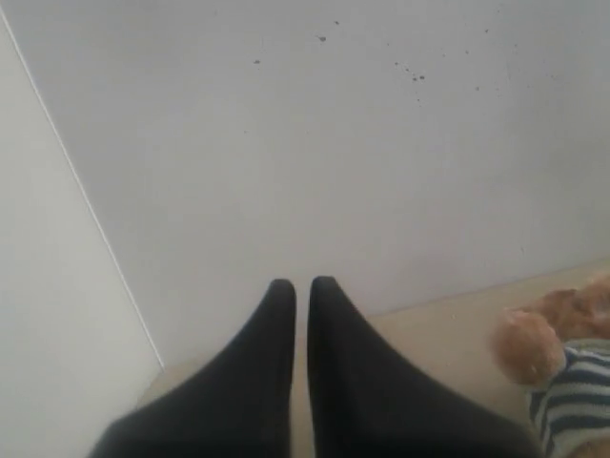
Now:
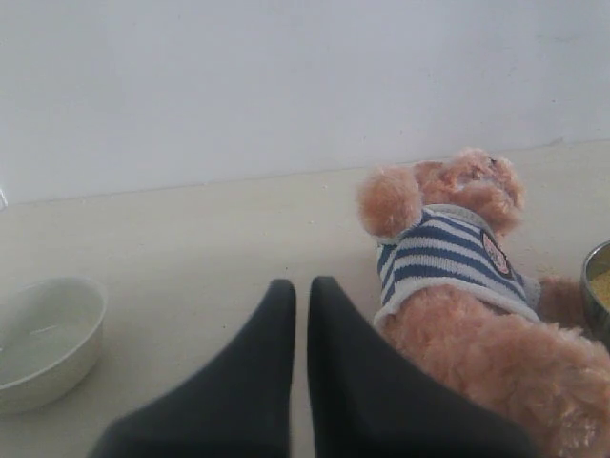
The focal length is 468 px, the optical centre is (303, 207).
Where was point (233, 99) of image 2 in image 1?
[347, 245]
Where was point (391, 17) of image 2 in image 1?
[483, 148]
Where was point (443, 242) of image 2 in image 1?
[597, 387]
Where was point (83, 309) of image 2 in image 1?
out of view
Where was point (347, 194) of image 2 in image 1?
[477, 322]
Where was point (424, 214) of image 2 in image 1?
[568, 355]
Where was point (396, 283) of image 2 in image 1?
[554, 438]
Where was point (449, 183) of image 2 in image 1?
[587, 313]
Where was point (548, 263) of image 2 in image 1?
out of view
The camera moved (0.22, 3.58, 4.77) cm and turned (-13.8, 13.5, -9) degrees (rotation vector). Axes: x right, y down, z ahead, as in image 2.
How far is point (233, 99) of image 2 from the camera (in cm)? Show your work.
Same point in image 1: (347, 245)
Lens distortion: small
Corrected for the turn = (347, 245) rotated by (13.8, -13.5, 9) degrees = (238, 129)
Shift in y = 129 - 99 = 30 px
Pixels from centre = 129 - 207 = -78 px
Depth = (focal length * move down - pixels from centre * move ahead) / shift = (468 * 3.58 - (-78) * 4.77) / 30 = (1675.44 - (-372.06)) / 30 = 2047.5 / 30 = 68.2 cm
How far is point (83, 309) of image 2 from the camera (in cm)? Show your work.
Same point in image 1: out of view, so can't triangulate
Estimated depth ≈ 43.1 cm
